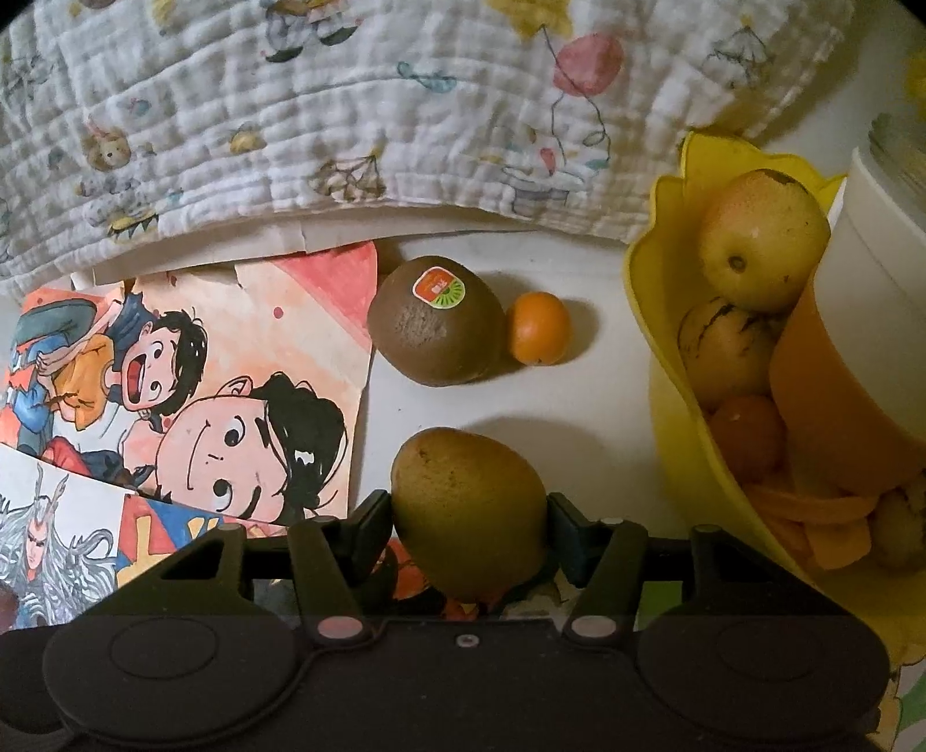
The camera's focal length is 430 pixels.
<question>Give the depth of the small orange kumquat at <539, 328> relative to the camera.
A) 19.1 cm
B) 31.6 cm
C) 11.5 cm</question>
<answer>A</answer>
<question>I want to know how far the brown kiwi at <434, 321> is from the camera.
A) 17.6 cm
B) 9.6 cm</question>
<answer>A</answer>
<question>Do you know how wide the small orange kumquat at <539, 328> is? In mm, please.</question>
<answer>29 mm</answer>
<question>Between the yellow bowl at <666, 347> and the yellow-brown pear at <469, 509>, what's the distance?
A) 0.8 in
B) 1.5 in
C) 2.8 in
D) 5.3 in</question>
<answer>C</answer>
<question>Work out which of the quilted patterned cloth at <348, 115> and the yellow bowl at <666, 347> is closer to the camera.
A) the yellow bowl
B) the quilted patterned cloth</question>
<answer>A</answer>
